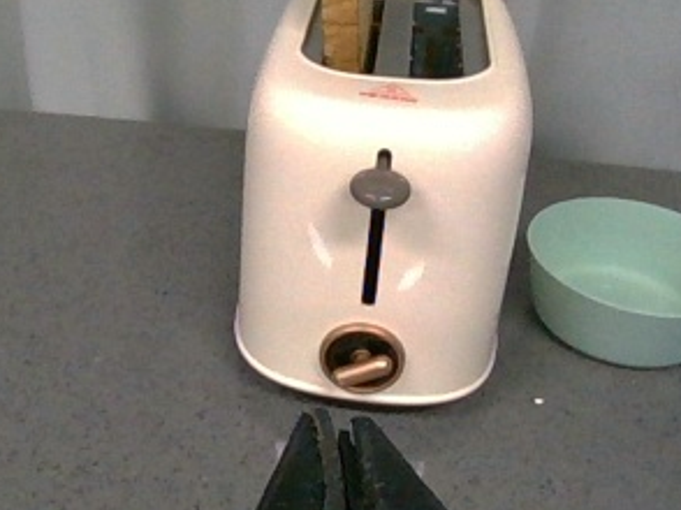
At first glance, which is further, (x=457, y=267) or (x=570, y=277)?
(x=570, y=277)

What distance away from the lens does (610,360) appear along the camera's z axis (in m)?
0.509

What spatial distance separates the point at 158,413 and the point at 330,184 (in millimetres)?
151

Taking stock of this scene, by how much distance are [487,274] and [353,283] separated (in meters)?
0.059

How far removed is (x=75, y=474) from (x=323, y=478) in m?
0.357

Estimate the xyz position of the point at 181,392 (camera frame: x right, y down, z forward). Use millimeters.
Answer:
(-81, 70, 465)

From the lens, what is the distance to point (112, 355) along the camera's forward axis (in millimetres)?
486

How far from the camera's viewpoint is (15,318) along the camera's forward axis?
0.508 metres

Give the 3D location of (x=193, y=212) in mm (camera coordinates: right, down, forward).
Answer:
(-101, -29, 624)

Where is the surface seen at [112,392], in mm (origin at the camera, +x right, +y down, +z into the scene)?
(-116, 70, 461)

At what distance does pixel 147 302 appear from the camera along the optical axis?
530mm

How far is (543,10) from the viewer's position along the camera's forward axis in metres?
0.678

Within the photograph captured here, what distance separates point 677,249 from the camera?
0.578 meters

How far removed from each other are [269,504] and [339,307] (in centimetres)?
33.6

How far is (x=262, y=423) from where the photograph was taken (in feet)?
1.483

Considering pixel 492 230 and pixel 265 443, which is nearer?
pixel 492 230

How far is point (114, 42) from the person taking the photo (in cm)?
70.2

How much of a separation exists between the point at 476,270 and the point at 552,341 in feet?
0.457

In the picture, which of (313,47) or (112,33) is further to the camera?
(112,33)

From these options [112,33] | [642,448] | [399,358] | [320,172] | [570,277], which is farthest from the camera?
[112,33]

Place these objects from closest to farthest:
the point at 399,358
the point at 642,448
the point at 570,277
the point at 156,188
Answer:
the point at 399,358
the point at 642,448
the point at 570,277
the point at 156,188

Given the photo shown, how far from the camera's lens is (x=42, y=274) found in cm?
54.7

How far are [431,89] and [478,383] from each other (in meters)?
0.150
